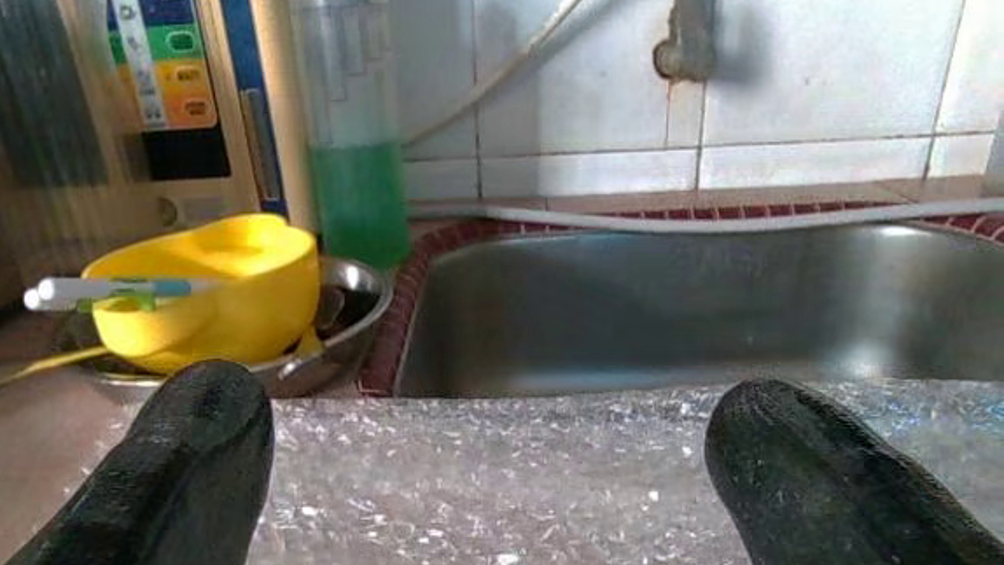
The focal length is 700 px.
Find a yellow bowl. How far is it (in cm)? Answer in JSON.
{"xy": [247, 319], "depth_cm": 30.4}
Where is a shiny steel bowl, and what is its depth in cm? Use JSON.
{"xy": [291, 375], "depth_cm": 30.3}
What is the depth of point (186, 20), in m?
0.43
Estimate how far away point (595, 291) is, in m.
0.58
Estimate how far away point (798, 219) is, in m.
0.54
